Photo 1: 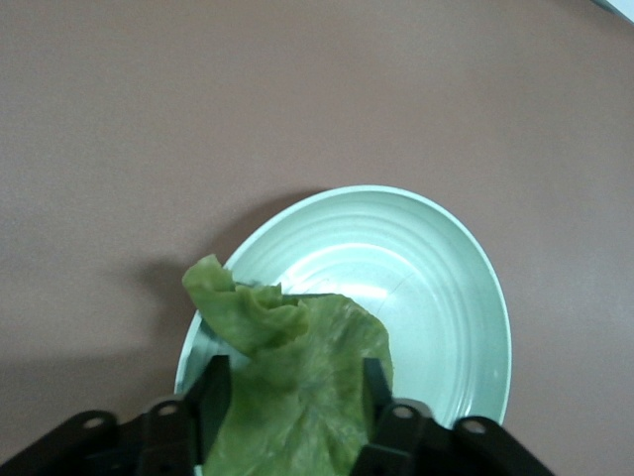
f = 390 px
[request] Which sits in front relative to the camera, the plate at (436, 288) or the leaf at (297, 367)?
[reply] The leaf
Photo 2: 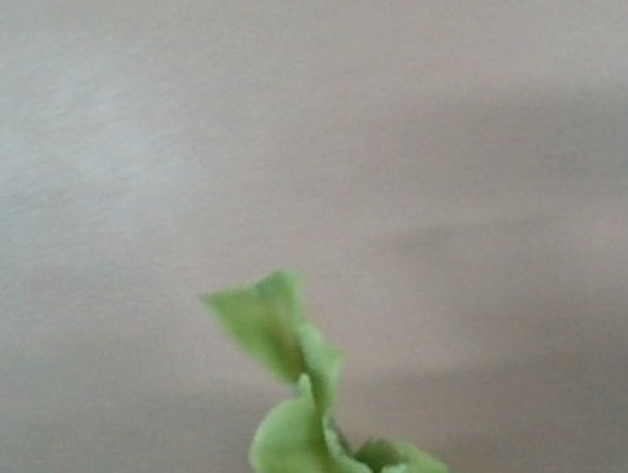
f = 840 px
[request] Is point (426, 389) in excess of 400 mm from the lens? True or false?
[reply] False
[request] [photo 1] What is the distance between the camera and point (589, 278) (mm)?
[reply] 314 mm
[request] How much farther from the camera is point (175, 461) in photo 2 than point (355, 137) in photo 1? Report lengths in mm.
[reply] 35 mm
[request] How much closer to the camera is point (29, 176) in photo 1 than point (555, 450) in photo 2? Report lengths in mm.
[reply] 94 mm
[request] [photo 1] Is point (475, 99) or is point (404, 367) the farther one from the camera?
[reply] Point (475, 99)
